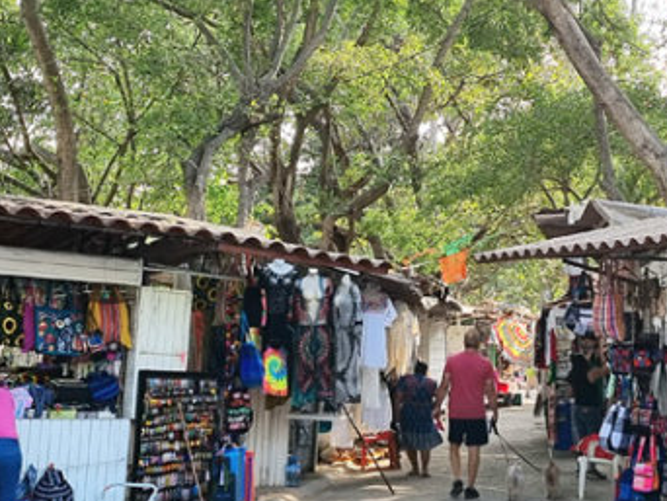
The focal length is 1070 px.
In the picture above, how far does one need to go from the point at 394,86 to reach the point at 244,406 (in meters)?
10.2

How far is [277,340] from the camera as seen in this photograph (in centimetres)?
1171

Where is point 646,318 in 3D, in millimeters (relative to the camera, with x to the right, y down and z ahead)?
(3148, 689, 10503)

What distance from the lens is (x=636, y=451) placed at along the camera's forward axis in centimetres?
944

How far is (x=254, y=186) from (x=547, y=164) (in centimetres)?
649

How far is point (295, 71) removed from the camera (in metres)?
15.6

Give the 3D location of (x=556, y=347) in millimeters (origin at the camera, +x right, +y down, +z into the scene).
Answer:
(3231, 1413, 15248)

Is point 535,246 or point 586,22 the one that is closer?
point 535,246

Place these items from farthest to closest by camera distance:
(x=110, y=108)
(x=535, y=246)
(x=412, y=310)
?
(x=110, y=108), (x=412, y=310), (x=535, y=246)

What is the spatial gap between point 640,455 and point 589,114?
35.3 ft

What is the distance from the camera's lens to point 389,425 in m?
15.1

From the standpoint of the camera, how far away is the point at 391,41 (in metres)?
20.3

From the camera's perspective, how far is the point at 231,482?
1106 cm

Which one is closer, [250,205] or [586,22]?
[586,22]

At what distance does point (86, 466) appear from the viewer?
31.8 ft

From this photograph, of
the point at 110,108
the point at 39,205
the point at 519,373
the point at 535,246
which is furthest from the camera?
the point at 519,373

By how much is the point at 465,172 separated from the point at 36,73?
26.0 ft

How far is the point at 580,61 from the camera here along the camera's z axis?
13.6 meters

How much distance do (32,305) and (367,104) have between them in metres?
10.2

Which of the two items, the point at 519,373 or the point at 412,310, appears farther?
the point at 519,373

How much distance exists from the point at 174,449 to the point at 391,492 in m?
3.44

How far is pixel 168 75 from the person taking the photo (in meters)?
16.1

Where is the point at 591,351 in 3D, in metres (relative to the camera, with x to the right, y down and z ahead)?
(3.42, 1.35, 13.91)
